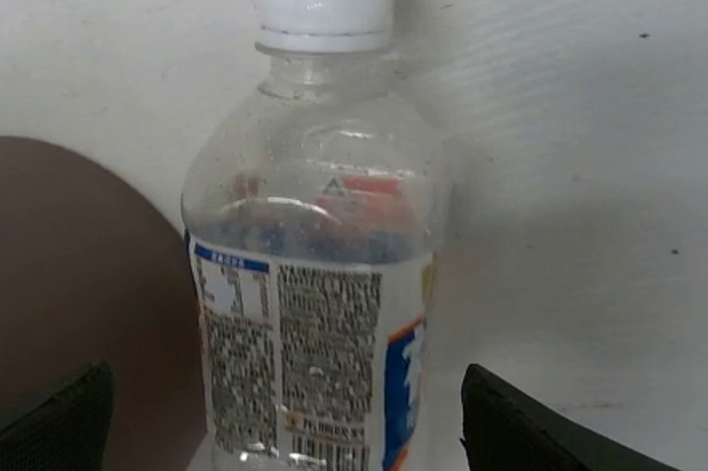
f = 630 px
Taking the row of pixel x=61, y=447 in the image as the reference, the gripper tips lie above it.
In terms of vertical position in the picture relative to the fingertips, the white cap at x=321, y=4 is further up.
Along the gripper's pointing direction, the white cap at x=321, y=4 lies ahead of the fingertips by 55 mm.
